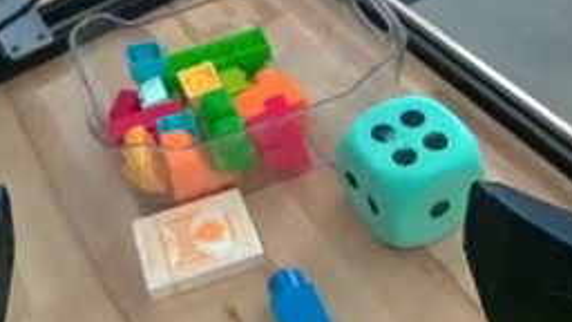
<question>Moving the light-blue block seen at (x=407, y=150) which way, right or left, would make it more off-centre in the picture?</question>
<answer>right</answer>
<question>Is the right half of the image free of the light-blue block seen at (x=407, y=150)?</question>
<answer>no</answer>
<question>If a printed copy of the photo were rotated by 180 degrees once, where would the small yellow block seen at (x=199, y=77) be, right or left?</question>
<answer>right</answer>
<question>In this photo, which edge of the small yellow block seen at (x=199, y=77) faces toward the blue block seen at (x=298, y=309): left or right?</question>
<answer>right</answer>
